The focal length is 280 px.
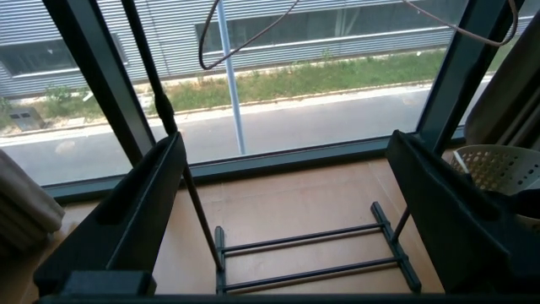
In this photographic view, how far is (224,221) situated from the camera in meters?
1.057

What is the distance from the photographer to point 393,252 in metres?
0.940

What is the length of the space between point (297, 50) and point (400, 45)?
472 millimetres

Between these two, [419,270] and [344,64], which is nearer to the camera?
[419,270]

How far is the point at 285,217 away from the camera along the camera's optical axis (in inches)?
42.12

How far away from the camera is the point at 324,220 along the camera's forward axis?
3.462ft

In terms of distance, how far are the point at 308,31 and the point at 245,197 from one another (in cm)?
71.9

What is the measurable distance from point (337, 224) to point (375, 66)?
75.3 cm

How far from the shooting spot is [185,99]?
1.193 meters

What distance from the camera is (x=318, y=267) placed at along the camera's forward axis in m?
0.931

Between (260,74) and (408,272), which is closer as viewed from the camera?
(408,272)

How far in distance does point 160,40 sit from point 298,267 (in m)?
0.963

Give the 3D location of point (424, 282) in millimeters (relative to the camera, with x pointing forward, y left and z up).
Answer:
(867, -499, -408)

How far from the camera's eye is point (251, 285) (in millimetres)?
868

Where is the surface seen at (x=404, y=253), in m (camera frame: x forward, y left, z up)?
(0.920, -0.461, -0.336)

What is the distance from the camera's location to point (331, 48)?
46.82 inches

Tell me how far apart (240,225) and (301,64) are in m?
0.721

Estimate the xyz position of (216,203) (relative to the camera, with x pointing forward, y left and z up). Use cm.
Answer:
(111.5, 20.3, -20.3)

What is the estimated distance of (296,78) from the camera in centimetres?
124.3

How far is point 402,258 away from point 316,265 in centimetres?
28.1
